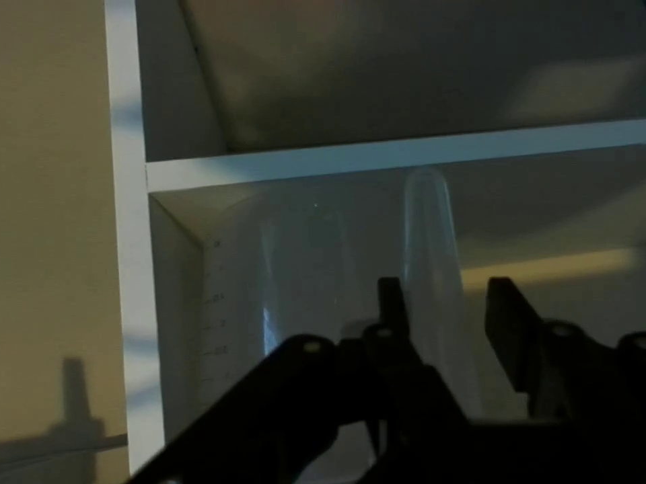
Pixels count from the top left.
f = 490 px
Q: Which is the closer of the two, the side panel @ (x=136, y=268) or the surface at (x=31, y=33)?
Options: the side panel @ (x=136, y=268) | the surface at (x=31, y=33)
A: the side panel @ (x=136, y=268)
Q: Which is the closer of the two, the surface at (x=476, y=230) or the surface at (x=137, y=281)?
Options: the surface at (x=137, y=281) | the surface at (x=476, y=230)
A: the surface at (x=137, y=281)
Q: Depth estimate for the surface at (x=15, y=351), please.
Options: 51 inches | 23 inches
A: 23 inches
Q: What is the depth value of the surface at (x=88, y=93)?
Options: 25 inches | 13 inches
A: 25 inches
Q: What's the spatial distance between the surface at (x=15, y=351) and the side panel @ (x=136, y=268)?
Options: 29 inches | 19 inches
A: 19 inches
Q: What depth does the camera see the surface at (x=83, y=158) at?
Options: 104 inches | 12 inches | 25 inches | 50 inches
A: 25 inches
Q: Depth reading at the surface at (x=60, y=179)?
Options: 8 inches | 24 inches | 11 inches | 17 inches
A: 24 inches
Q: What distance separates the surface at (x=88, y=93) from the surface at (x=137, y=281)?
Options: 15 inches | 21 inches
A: 21 inches
